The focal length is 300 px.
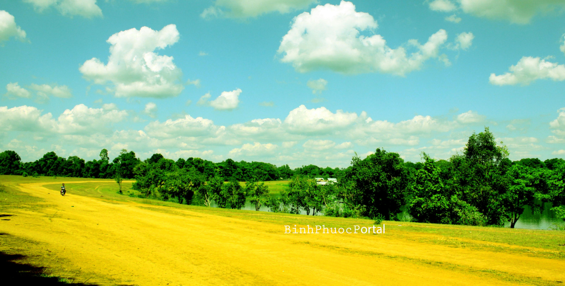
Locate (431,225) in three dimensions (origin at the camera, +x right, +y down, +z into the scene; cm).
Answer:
(1368, 763, 2777)

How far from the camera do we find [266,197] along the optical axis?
177ft

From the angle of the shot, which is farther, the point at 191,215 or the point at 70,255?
the point at 191,215

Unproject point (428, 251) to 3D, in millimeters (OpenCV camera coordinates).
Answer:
(7704, 5737, 15953)

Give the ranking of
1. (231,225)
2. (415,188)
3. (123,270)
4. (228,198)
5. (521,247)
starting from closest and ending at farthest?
(123,270) → (521,247) → (231,225) → (415,188) → (228,198)

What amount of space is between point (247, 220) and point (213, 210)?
1111cm

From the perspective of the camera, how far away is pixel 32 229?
1695 cm

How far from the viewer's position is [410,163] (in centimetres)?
7488

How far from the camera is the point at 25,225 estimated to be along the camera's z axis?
59.8 ft

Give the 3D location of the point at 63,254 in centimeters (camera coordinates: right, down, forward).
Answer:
(-901, 459, 1242)

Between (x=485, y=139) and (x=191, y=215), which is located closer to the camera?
(x=191, y=215)

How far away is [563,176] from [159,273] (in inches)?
1972

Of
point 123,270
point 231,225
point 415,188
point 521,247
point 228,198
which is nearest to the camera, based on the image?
point 123,270

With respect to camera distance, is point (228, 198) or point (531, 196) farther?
point (228, 198)

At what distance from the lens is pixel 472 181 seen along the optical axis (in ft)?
125

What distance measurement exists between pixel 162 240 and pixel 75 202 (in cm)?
2590

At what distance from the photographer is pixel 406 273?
11.9 meters

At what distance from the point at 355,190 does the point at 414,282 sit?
31.2 m

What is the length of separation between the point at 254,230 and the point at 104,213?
14911mm

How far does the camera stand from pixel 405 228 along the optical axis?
24891 millimetres

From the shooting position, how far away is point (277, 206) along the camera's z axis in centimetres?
5266

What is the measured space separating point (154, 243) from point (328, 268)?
9673 millimetres

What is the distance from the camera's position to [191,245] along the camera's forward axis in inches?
639
